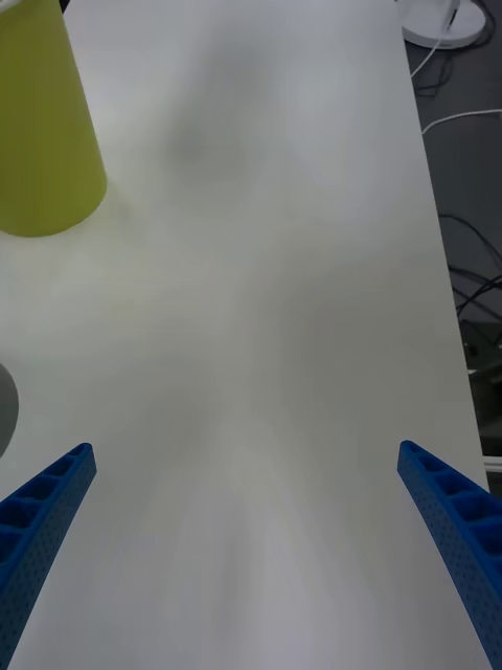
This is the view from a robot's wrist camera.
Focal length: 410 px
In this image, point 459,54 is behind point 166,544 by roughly 1673 millimeters.
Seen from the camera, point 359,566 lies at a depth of 332 millimeters.
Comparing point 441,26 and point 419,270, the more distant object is point 441,26.
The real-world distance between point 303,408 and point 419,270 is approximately 216 millimeters.
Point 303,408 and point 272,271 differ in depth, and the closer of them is point 303,408.
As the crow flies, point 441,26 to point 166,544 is 2569 millimeters.
